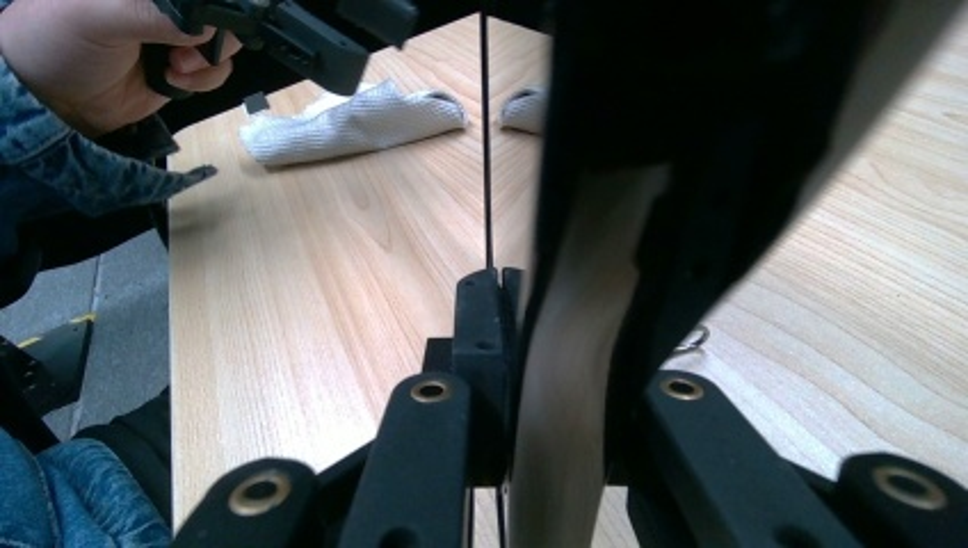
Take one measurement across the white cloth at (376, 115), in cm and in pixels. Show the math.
Real size ≈ 15.8 cm
Edges: (245, 146), (454, 98)
Size in the image = √((454 − 245)² + (146 − 98)²) = 214 px
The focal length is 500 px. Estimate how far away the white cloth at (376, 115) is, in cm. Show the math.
Depth = focal length × real size / size in the image = 500 × 15.8 / 214 = 36.9 cm
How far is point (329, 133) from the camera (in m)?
0.351
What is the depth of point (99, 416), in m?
1.138
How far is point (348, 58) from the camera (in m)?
0.221
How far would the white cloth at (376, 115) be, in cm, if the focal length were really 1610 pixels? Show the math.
Depth = focal length × real size / size in the image = 1610 × 15.8 / 214 = 118.9 cm
